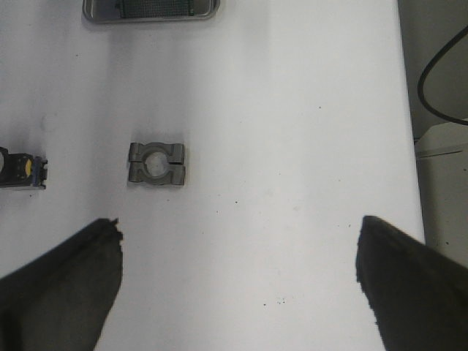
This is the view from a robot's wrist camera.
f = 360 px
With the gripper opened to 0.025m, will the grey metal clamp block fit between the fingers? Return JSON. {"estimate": false}
